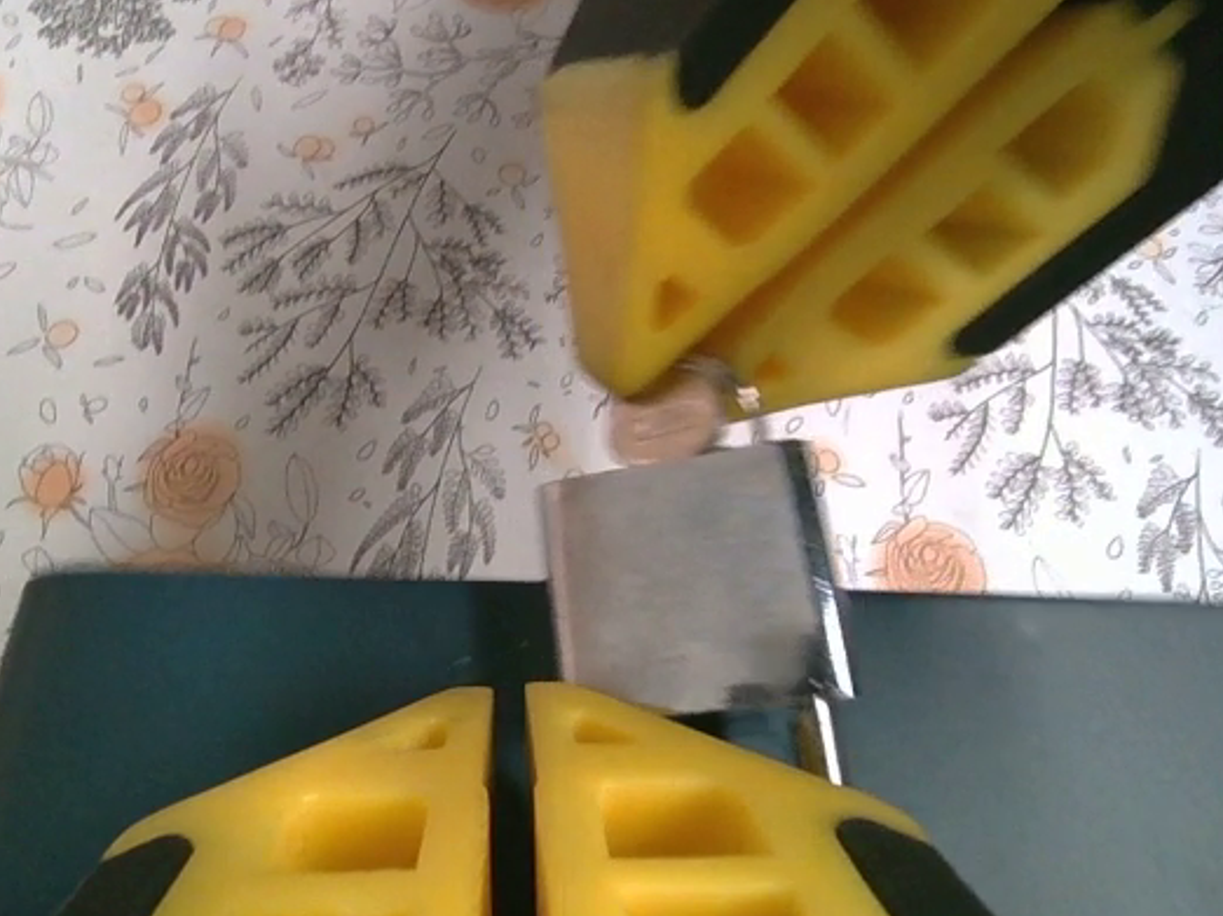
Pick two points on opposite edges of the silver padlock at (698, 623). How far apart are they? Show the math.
Actual size ≈ 2.8 cm
Edge pixels: (558, 643), (839, 603)
Size in the image = √((839 − 558)² + (643 − 603)²) = 284 px
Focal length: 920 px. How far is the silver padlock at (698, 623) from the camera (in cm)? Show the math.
Depth = focal length × actual size ÷ size in the image = 920 × 2.8 ÷ 284 = 9.1 cm
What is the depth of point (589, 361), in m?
0.111
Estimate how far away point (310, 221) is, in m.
0.292
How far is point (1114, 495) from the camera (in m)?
0.247
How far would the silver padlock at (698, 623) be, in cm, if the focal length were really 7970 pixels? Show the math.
Depth = focal length × actual size ÷ size in the image = 7970 × 2.8 ÷ 284 = 78.6 cm
